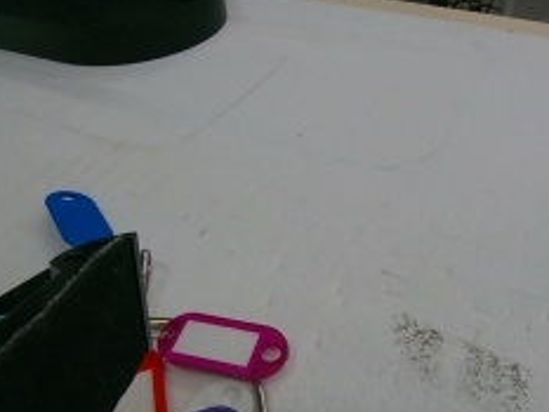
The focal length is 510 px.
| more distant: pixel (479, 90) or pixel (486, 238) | pixel (479, 90) |
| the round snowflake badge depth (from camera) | not in this picture |
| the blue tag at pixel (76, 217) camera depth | 241 mm |
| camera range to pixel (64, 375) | 71 mm |
